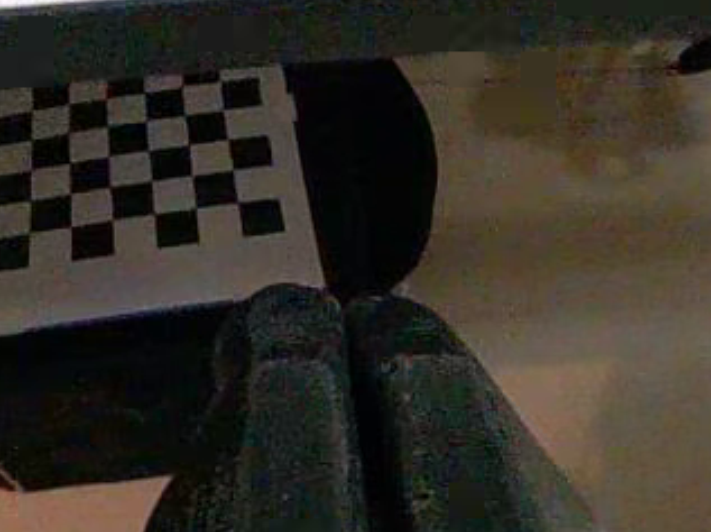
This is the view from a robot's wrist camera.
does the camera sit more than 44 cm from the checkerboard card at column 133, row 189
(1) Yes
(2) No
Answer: (1)
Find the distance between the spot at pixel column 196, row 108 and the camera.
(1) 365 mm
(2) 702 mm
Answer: (2)
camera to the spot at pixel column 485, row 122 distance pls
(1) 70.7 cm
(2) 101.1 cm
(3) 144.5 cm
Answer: (2)
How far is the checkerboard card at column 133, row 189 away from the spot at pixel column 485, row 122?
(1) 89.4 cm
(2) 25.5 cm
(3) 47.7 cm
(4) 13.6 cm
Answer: (3)
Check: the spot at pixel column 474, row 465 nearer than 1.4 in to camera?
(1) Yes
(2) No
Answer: (2)
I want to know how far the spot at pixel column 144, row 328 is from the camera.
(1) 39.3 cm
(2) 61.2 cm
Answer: (2)
